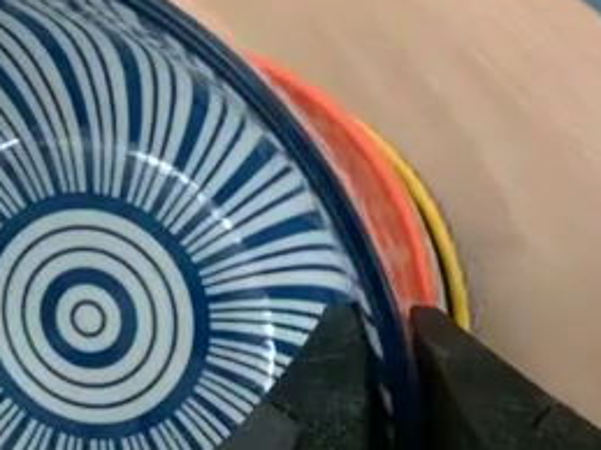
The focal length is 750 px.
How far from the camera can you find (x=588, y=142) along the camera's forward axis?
198mm

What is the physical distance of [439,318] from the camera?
3.95 inches

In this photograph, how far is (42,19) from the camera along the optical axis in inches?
4.42

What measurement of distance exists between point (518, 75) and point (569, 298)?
63 millimetres

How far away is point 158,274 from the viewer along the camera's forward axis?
0.135 meters

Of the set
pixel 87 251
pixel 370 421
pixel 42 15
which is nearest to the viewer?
pixel 370 421

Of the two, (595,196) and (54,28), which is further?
(595,196)

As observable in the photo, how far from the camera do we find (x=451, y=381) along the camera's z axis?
81mm

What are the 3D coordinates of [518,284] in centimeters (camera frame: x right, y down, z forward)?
(5.9, 1.6, 20.2)

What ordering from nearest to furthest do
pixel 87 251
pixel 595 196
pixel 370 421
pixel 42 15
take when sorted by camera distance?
pixel 370 421 < pixel 42 15 < pixel 87 251 < pixel 595 196

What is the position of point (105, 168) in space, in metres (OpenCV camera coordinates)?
(-0.033, -0.010, 0.129)

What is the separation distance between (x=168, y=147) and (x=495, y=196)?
112 millimetres

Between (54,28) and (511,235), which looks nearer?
(54,28)

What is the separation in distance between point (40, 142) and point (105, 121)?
0.013 m

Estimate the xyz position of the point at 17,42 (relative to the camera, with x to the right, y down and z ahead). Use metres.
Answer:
(-0.043, -0.028, 0.116)

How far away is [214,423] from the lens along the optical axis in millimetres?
138

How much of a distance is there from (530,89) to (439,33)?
1.26 inches

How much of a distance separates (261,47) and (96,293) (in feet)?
0.424

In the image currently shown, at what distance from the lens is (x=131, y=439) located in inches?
5.56

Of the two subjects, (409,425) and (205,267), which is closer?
(409,425)

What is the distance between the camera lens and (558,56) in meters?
0.205

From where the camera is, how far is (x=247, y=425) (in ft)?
0.234

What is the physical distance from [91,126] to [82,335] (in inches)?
1.55
